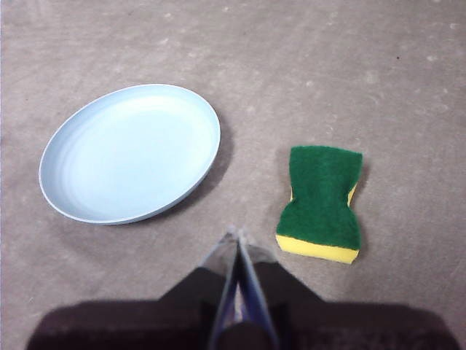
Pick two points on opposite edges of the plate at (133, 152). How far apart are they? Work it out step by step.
True size ~ 20.2 cm
Edge pixels: (41, 188), (219, 121)
Apparent size = sqrt((219 - 41)**2 + (188 - 121)**2) = 190 px
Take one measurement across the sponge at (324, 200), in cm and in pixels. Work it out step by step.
True size ~ 10.2 cm
Edge pixels: (315, 256), (334, 148)
Apparent size = sqrt((334 - 315)**2 + (256 - 148)**2) = 110 px
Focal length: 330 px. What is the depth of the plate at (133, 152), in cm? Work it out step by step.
Distance = focal length * true size / apparent size = 330 * 20.2 / 190 = 35.1 cm
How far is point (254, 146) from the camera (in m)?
0.375
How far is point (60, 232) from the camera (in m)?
0.336
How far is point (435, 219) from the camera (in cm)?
29.6
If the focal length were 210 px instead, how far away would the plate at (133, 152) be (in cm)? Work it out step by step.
Distance = focal length * true size / apparent size = 210 * 20.2 / 190 = 22.3 cm
